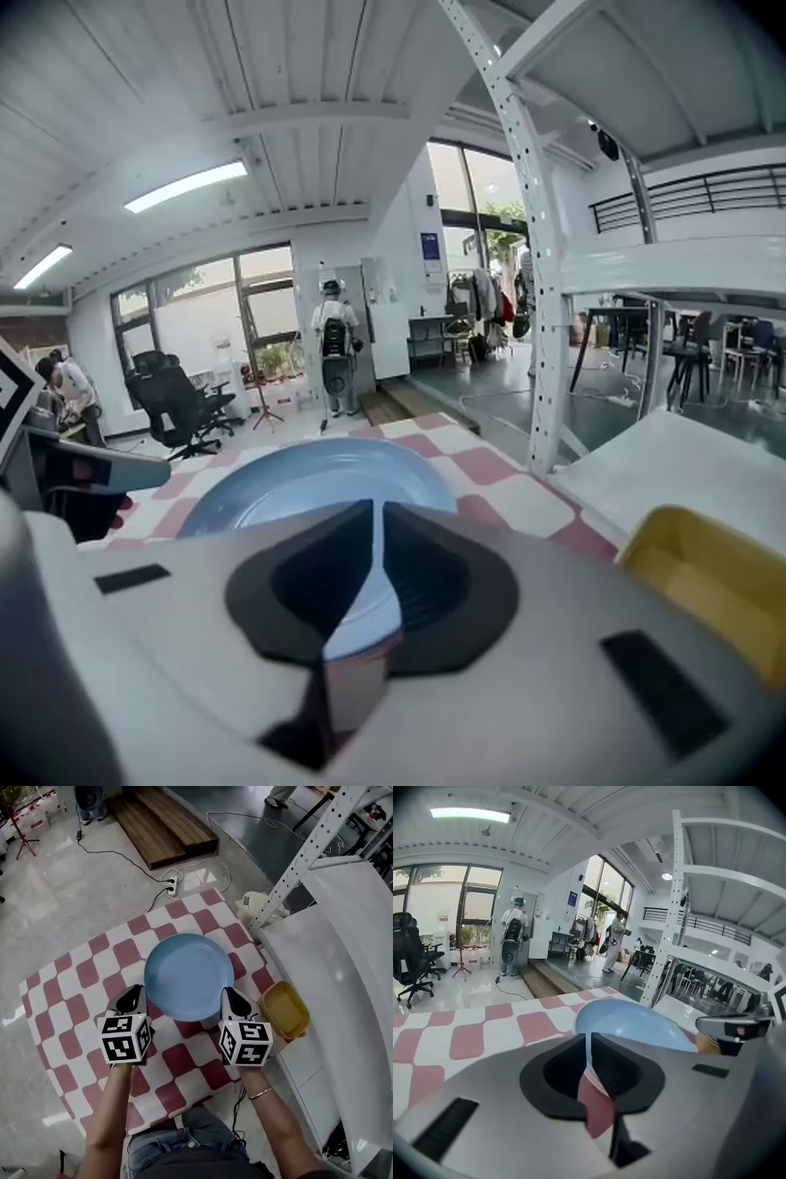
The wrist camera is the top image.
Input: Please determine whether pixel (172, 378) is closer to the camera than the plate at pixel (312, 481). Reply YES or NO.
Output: NO.
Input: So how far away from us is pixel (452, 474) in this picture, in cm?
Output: 29.3
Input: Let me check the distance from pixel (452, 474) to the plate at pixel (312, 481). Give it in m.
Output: 0.178
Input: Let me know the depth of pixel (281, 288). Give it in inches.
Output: 125.4
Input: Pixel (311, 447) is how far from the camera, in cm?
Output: 27.7
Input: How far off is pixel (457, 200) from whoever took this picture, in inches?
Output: 145.9
